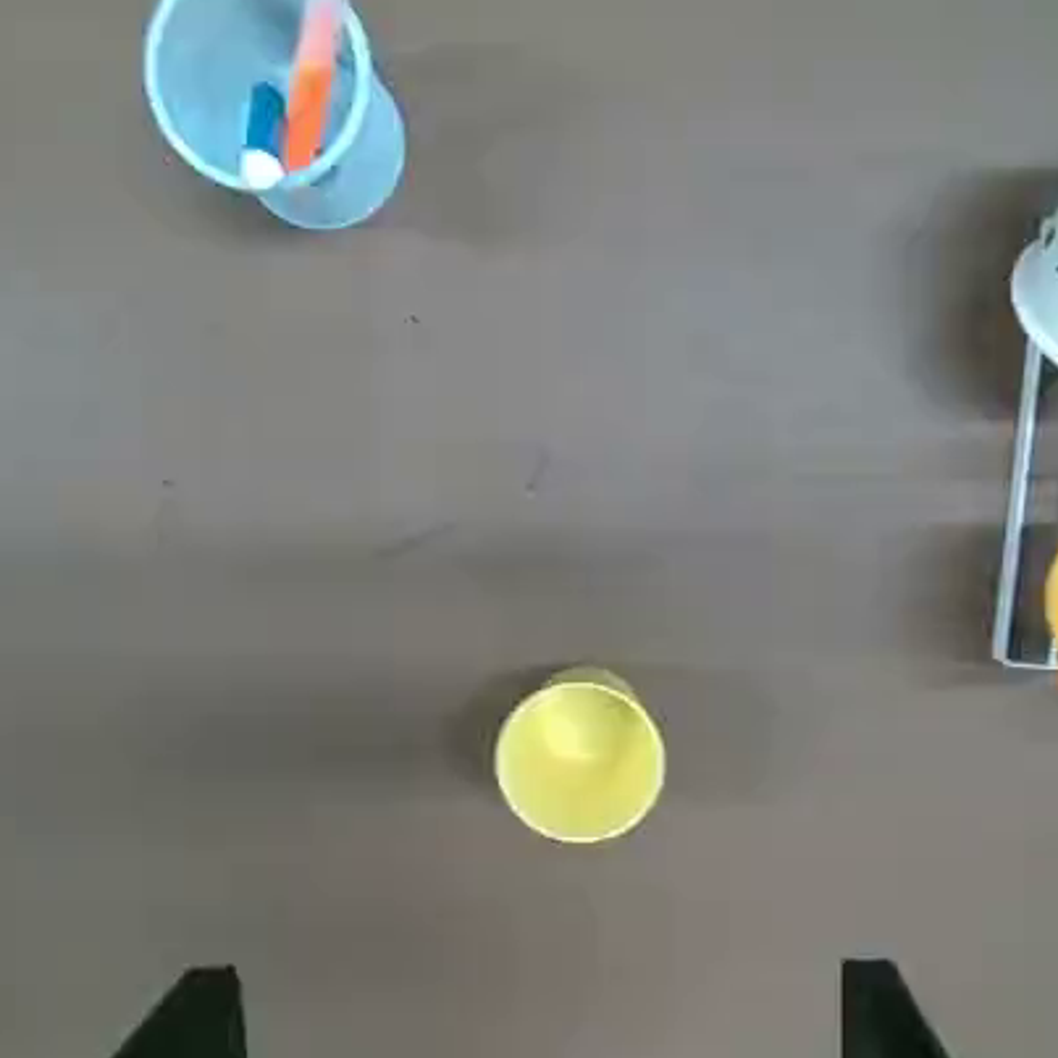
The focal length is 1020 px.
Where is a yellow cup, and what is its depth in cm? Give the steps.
Position in the image: (581, 754)
Opposite edges: (531, 694), (630, 830)
Span in pixels = sqrt((630 - 531)**2 + (830 - 694)**2) = 168 px
Real span ~ 7.7 cm
Depth = focal length * real span / span in pixels = 1020 * 7.7 / 168 = 46.8 cm
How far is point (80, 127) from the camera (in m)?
0.495
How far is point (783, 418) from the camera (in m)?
0.515
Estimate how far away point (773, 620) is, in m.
0.534
